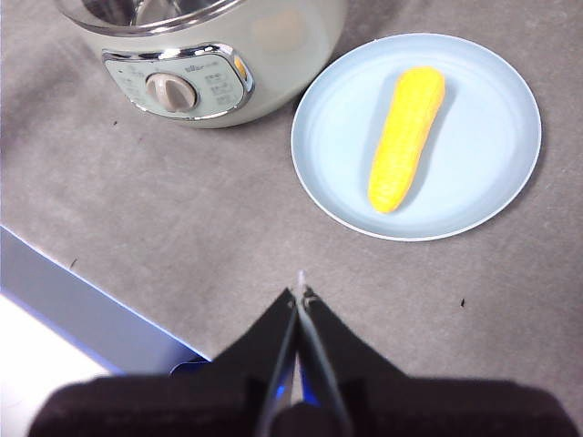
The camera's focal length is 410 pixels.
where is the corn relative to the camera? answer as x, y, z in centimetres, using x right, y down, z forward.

(8.6, -6.5, 33.0)

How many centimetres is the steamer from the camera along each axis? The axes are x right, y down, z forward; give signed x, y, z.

(-7.4, -11.6, 31.3)

